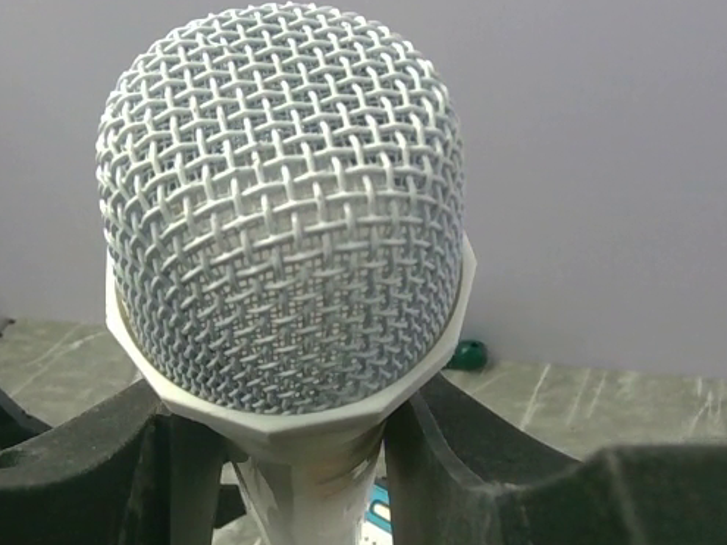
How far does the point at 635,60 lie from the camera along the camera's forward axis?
0.544 meters

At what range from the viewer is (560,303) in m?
0.719

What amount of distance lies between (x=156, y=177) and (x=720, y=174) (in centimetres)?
62.8

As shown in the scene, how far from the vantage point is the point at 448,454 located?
0.076 meters

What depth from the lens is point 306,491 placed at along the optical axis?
0.361 ft

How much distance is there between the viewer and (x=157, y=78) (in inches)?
2.75

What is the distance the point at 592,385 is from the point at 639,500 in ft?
2.490

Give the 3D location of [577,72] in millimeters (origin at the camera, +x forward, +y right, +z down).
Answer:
(560, 185, -174)

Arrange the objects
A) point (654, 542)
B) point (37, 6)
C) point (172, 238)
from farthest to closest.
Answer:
point (37, 6) → point (172, 238) → point (654, 542)

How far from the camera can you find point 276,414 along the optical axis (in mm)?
79

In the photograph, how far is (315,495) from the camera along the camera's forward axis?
11.3 cm

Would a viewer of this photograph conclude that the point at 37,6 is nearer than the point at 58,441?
No

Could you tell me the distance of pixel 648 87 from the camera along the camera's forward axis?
555mm

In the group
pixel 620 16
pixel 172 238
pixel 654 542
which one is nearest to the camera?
pixel 654 542

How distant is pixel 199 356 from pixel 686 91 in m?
0.581

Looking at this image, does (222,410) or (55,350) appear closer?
(222,410)

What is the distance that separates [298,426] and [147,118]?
4.0cm

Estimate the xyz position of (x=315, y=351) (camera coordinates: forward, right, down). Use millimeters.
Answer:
(73, -6, 9)

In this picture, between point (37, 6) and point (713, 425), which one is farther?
point (713, 425)

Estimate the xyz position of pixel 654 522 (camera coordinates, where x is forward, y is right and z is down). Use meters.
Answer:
(0.032, 0.014, 0.012)

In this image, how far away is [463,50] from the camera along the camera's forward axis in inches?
22.49

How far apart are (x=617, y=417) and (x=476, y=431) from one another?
0.684m
